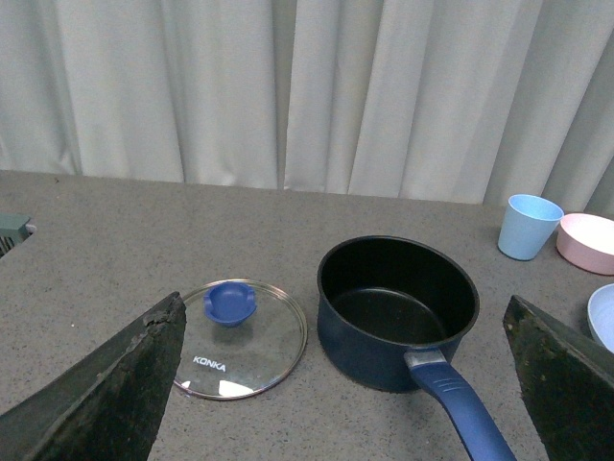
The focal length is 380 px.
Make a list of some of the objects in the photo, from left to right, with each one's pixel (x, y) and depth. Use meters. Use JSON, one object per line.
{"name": "glass pot lid", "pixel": [247, 355], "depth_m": 0.413}
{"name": "dark blue saucepan", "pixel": [394, 313], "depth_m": 0.475}
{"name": "white curtain", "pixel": [485, 102], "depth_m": 0.633}
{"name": "light blue cup", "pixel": [529, 221], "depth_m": 0.553}
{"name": "white bowl", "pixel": [586, 241], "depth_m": 0.636}
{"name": "white bowl", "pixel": [601, 304], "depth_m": 0.500}

